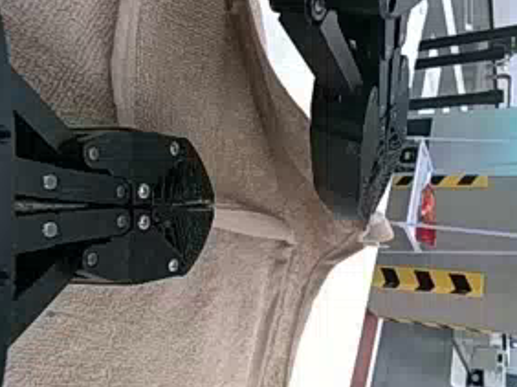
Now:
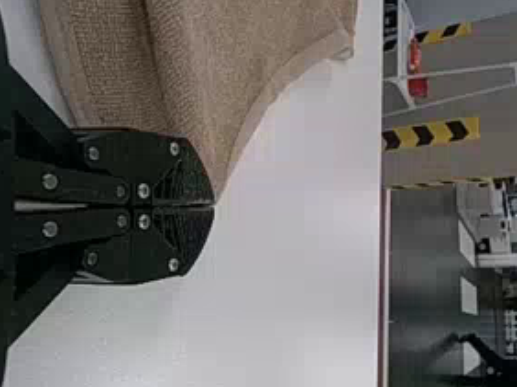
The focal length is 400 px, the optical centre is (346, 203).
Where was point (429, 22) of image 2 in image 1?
[448, 169]
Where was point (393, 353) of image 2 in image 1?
out of view
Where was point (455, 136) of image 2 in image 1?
[457, 290]
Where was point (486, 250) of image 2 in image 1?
[479, 382]
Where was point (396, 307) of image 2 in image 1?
out of view
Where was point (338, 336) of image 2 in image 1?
out of view
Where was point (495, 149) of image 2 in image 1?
[498, 310]
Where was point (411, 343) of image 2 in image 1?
out of view
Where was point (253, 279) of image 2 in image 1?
out of view
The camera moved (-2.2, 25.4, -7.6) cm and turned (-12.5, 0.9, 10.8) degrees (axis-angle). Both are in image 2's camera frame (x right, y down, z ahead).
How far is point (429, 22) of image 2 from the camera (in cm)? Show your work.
In image 1: (448, 169)
Lens distortion: small
Corrected for the turn = (448, 169) rotated by (12.5, -0.9, -10.8) degrees = (429, 60)
Disparity in y = 60 - 22 = 38 px
Pixels from centre = 60 - 203 = -143 px
Depth = (focal length * move down - pixels from centre * move ahead) / disparity = (400 * 25.4 - (-143) * (-7.6)) / 38 = (10160 - 1086.8) / 38 = 9073.2 / 38 = 238.8 cm
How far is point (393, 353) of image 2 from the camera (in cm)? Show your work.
In image 1: out of view, so can't triangulate
Depth by eye: about 309.7 cm
